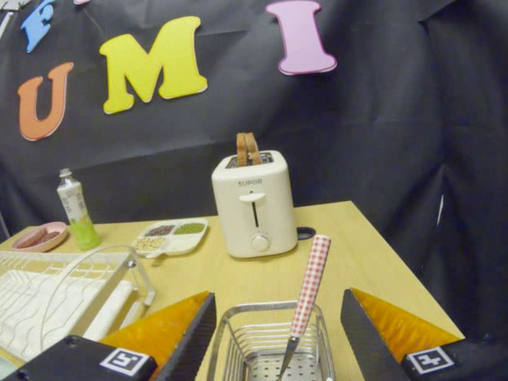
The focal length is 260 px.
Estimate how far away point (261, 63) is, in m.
0.612
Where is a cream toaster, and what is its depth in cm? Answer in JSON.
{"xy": [251, 186], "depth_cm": 37.8}
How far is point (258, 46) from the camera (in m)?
0.597
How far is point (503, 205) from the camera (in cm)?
44.1
